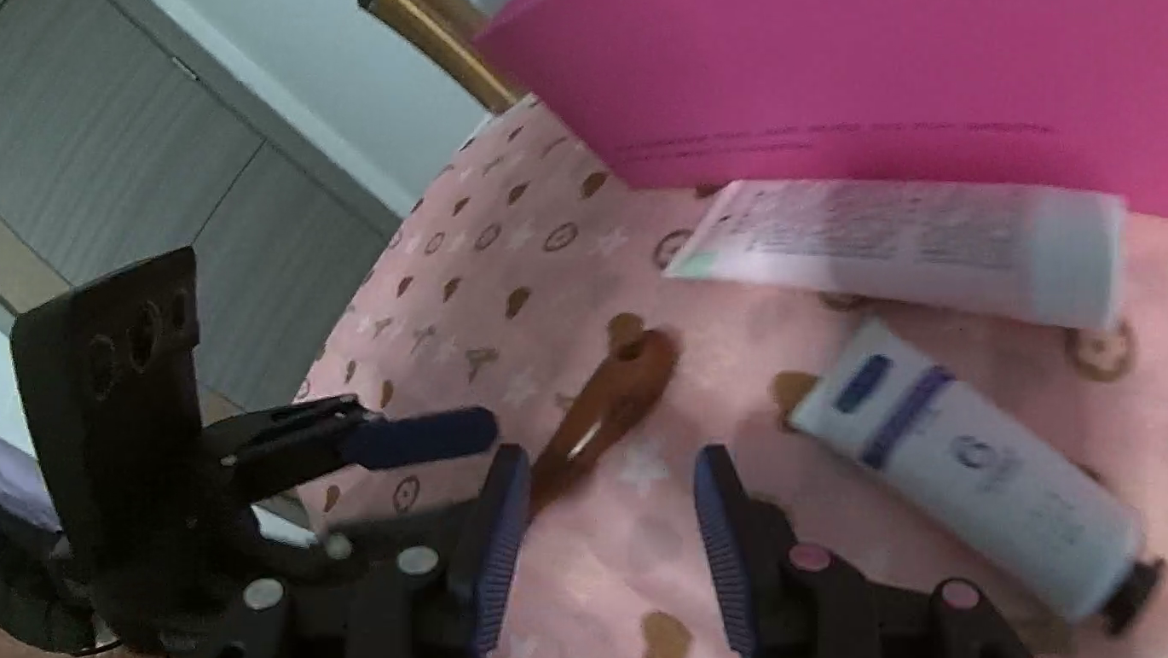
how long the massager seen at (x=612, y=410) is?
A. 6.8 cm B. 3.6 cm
A.
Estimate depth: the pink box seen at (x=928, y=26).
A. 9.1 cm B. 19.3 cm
A.
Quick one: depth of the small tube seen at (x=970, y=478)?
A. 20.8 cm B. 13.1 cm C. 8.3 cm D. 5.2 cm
C.
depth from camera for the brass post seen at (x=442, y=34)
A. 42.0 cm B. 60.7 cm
A.
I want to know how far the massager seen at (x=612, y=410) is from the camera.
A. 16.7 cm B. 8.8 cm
A.
